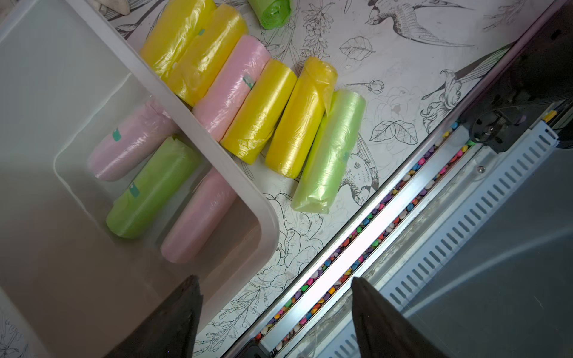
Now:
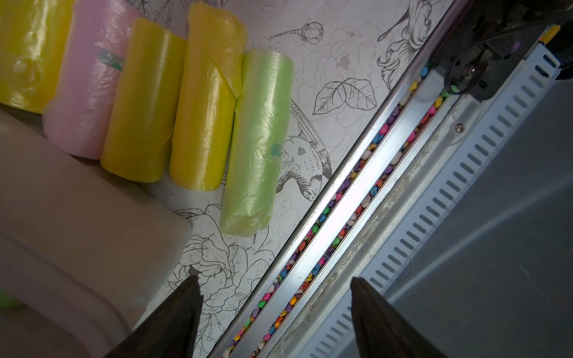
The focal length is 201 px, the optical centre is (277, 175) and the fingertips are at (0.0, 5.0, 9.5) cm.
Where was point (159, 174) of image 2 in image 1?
[254, 159]
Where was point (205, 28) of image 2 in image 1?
[316, 72]
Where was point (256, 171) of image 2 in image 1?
[331, 168]
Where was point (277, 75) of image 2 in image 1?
[356, 107]
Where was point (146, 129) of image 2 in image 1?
[257, 126]
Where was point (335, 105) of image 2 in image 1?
[387, 137]
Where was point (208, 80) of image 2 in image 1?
[308, 102]
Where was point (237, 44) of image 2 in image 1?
[333, 84]
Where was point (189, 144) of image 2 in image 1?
[285, 140]
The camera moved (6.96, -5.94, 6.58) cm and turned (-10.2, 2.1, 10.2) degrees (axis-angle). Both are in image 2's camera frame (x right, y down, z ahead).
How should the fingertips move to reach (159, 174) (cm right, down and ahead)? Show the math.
Same point in image 1: (254, 159)
Lens distortion: small
Corrected for the turn = (254, 159) rotated by (10.2, -2.1, -10.2) degrees = (240, 127)
Shift in x = 240 - 159 = 81 px
Pixels from centre = 240 - 277 = -37 px
Depth = (focal length * move right - pixels from centre * move ahead) / shift = (201 * 6.96 - (-37) * 6.58) / 81 = (1398.96 - (-243.46)) / 81 = 1642.42 / 81 = 20.3 cm
Right of the camera = (x - centre x) * depth / focal length = (159 - 277) * 20.3 / 201 = -11.9 cm
Down from the camera = (y - centre y) * depth / focal length = (174 - 175) * 20.3 / 201 = -0.1 cm
Offset = (right, down, depth) - fingertips = (-11.9, -0.1, 20.3) - (0.0, 5.0, 9.5) = (-11.9, -5.1, 10.8) cm
Between the fingers? no
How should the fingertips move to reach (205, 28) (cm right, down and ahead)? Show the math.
Same point in image 1: (316, 72)
Lens distortion: small
Corrected for the turn = (316, 72) rotated by (10.2, -2.1, -10.2) degrees = (288, 17)
Shift in x = 288 - 205 = 83 px
Pixels from centre = 288 - 277 = 11 px
Depth = (focal length * move right - pixels from centre * move ahead) / shift = (201 * 6.96 - 11 * 6.58) / 83 = (1398.96 - 72.38) / 83 = 1326.58 / 83 = 16.0 cm
Right of the camera ≈ -5.7 cm
Down from the camera ≈ -11.0 cm
Offset = (right, down, depth) - fingertips = (-5.7, -11.0, 16.0) - (0.0, 5.0, 9.5) = (-5.7, -16.0, 6.5) cm
Between the fingers? no
